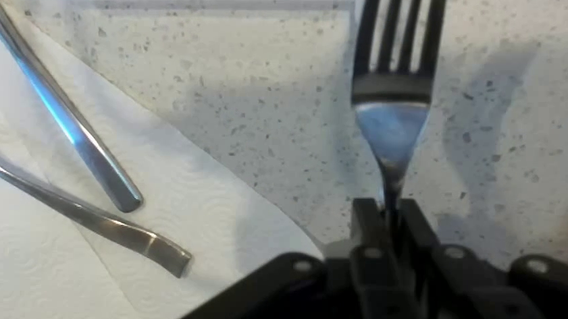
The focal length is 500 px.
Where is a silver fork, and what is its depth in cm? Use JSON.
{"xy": [392, 113], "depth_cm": 15.8}
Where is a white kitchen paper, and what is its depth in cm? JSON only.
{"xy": [19, 299], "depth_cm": 29.8}
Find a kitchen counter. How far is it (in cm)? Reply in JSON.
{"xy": [566, 15], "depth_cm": 19.6}
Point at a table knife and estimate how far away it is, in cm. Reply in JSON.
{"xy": [39, 82], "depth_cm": 25.3}
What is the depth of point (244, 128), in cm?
24.1
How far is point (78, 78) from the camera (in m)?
0.251
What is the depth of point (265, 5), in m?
0.219
